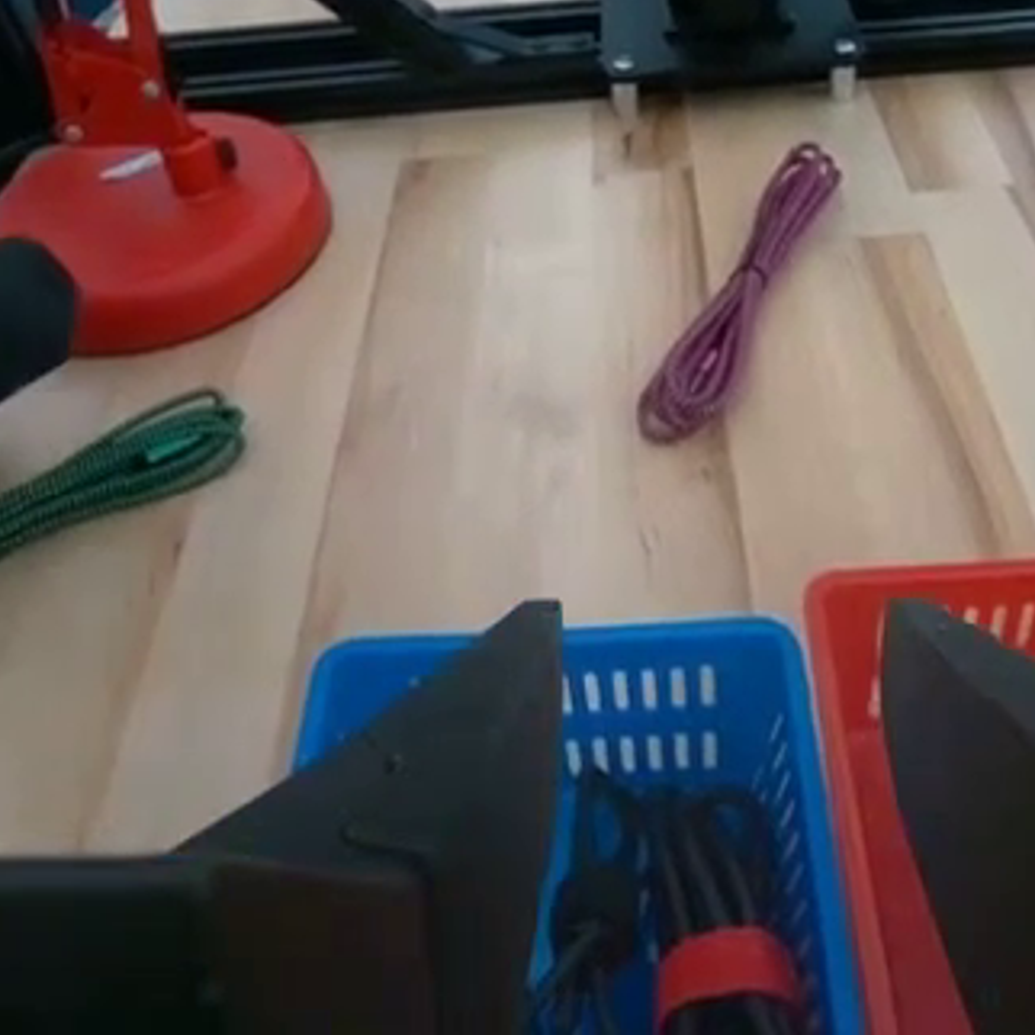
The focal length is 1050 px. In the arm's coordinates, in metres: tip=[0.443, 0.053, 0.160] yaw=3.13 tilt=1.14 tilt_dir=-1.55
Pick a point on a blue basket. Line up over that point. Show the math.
Blue basket: pixel (686, 695)
Spot straight below the gripper: (732, 1010)
Offset right in the picture ≈ -0.006 m
Offset up in the picture ≈ 0.076 m
Picture right, in the arm's axes = (cos(yaw), sin(yaw)) = (cos(3.13), sin(3.13)) = (-1.000, 0.012)
Picture up, in the arm's axes = (-sin(yaw), cos(yaw)) = (-0.012, -1.000)
Move = offset right × picture right + offset up × picture up = -0.006 × (-1.000, 0.012) + 0.076 × (-0.012, -1.000) = (0.005, -0.076) m
Target = tip + move = (0.443, 0.053) + (0.005, -0.076) = (0.448, -0.023) m
Distance to move = √(0.005² + (-0.076)²) = 0.076 m
Lined up before the move (within 0.02 m)? 0.076 ≥ 0.02, so no
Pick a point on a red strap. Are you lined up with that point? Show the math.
Red strap: pixel (728, 959)
Spot straight below the gripper: (732, 1010)
Offset right in the picture ≈ 0.000 m
Offset up in the picture ≈ 0.010 m
Picture right, in the arm's axes = (cos(yaw), sin(yaw)) = (cos(3.13), sin(3.13)) = (-1.000, 0.012)
Picture up, in the arm's axes = (-sin(yaw), cos(yaw)) = (-0.012, -1.000)
Move = offset right × picture right + offset up × picture up = 0.000 × (-1.000, 0.012) + 0.010 × (-0.012, -1.000) = (0.000, -0.010) m
Target = tip + move = (0.443, 0.053) + (0.000, -0.010) = (0.443, 0.043) m
Distance to move = √(0.000² + (-0.010)²) = 0.010 m
Lined up (within 0.02 m)? 0.010 < 0.02, so yes
